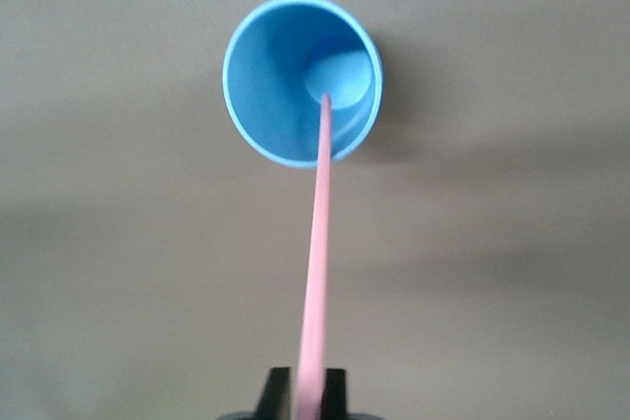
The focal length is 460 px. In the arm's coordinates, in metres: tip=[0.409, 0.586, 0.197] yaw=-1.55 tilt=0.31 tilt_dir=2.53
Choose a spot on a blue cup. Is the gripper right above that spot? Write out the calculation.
Blue cup: at (298, 48)
Going straight down, the gripper lands at: (371, 216)
Error right in the image ~ -0.045 m
Error up in the image ~ 0.120 m
Image right, in the arm's axes = (cos(yaw), sin(yaw)) = (cos(-1.55), sin(-1.55)) = (0.021, -1.000)
Image up, in the arm's axes = (-sin(yaw), cos(yaw)) = (1.000, 0.021)
Move = error right * image right + error up * image up = -0.045 * (0.021, -1.000) + 0.120 * (1.000, 0.021) = (0.119, 0.048) m
New position = tip + move = (0.409, 0.586) + (0.119, 0.048) = (0.528, 0.634) m
Distance to move = sqrt(0.119**2 + 0.048**2) = 0.128 m
Lined up (within 0.02 m)? 0.128 >= 0.02, so no
